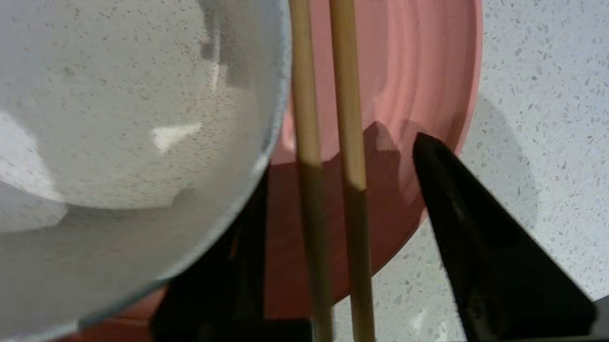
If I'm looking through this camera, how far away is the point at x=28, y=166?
The camera sees the point at x=28, y=166 at a depth of 122 mm.

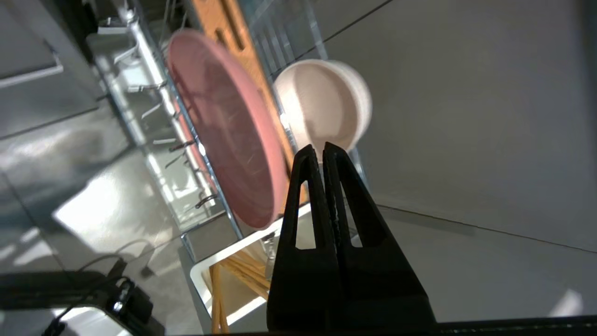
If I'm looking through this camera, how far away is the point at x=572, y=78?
The camera sees the point at x=572, y=78 at a depth of 265 mm.

